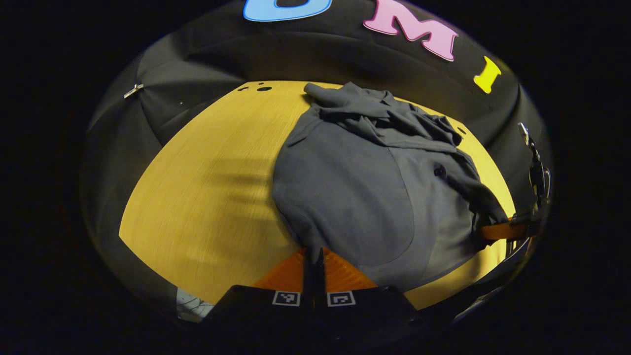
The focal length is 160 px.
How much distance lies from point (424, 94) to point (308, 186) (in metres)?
0.67

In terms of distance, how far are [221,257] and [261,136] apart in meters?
0.23

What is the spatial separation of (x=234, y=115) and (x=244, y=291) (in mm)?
402

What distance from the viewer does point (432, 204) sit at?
7.31 inches

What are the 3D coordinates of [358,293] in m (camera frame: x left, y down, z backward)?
(-0.024, 0.070, -0.064)

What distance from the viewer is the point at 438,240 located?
15.2 cm

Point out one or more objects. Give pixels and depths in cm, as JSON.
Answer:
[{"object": "wooden tabletop", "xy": [212, 196], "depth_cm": 18.2}, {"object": "grey garment", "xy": [365, 196], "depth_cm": 19.1}]

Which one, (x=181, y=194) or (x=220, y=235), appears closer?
(x=220, y=235)

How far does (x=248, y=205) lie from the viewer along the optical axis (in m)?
0.18

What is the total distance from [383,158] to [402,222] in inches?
4.85

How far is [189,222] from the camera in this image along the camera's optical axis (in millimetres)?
153

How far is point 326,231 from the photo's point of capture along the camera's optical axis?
6.28 inches

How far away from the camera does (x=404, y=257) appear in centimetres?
14.2

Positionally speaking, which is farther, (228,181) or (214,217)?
(228,181)

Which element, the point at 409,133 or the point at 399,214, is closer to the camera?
the point at 399,214

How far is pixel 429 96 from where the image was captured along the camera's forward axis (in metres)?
0.44

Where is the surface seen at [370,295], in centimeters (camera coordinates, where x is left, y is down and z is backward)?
(-3.0, 7.1, -6.1)

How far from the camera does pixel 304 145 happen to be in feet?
0.83
